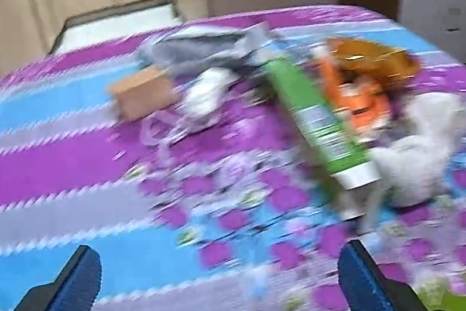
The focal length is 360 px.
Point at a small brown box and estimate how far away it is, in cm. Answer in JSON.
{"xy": [144, 92], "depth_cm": 29.6}
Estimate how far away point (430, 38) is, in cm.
112.6
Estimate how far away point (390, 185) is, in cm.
19.1
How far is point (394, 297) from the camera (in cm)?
8.2
